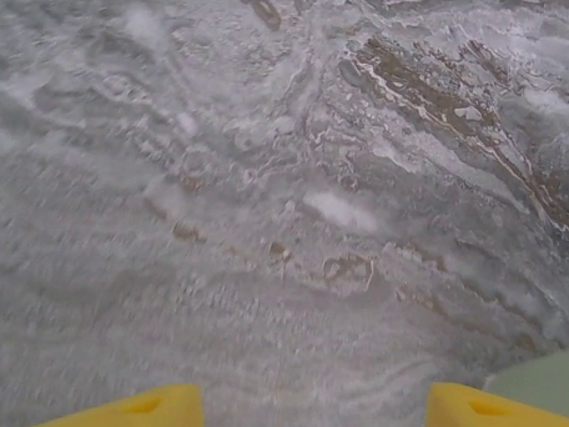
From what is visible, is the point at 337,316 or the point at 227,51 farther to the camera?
the point at 227,51

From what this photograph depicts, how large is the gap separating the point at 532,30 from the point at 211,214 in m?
0.24

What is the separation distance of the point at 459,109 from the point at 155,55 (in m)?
0.15

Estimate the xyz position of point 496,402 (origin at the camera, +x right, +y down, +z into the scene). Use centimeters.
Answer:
(3.5, 3.1, 7.7)

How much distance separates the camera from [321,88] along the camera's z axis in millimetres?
222

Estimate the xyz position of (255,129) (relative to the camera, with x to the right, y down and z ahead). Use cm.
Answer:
(-1.2, -3.4, 20.3)

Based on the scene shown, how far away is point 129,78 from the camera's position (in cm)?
19.3

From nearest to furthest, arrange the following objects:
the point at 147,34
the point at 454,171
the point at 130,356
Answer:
1. the point at 130,356
2. the point at 147,34
3. the point at 454,171

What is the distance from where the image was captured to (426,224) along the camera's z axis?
0.21 meters

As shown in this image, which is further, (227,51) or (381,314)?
(227,51)

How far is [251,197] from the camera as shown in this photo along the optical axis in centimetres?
19.1

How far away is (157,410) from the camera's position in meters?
0.08

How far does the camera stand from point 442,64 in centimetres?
25.4

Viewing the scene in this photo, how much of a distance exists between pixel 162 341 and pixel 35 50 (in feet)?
0.38

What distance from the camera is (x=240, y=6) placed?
0.22 metres

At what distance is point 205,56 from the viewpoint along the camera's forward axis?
0.21m

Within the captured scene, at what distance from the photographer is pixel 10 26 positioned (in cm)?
18.6

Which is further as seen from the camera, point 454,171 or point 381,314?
point 454,171

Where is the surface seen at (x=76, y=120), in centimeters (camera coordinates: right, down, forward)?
(-7.5, -3.3, 18.0)

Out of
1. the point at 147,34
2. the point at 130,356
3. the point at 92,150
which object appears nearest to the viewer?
the point at 130,356

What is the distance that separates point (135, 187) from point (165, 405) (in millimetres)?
112

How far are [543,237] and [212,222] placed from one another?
16.1 centimetres

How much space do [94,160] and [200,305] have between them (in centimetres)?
6.4
